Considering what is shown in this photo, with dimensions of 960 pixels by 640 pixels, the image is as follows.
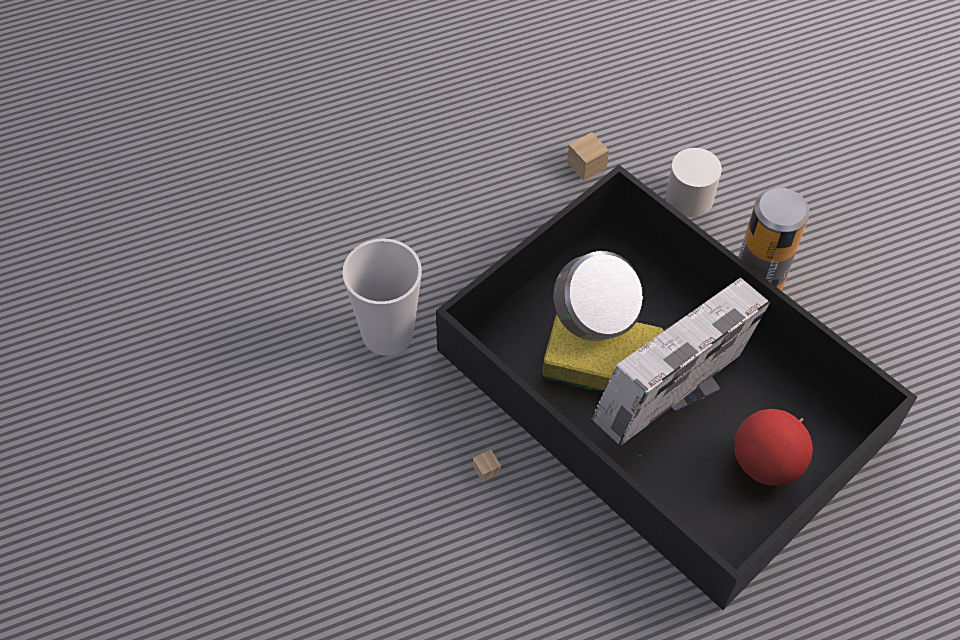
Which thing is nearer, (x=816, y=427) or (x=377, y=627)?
(x=377, y=627)

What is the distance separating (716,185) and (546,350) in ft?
0.90

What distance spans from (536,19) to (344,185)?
331 mm

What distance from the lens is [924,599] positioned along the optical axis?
1234 millimetres

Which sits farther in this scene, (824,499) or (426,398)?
(426,398)

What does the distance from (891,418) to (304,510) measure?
0.55 meters

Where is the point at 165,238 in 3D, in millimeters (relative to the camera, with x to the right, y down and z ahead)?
(-335, -87, 1437)

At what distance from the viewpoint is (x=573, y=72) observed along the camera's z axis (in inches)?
61.74

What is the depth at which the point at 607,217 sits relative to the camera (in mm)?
1455

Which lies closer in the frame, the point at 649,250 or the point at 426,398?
the point at 426,398

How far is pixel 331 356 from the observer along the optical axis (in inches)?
53.65

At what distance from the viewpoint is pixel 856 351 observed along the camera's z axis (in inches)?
50.61

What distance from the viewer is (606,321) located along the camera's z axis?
1298 millimetres

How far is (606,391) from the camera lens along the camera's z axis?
1.23m

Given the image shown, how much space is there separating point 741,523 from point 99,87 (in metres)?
0.87

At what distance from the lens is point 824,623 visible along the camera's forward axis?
122.1cm

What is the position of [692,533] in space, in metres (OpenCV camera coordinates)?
(0.186, 0.187, 1.185)
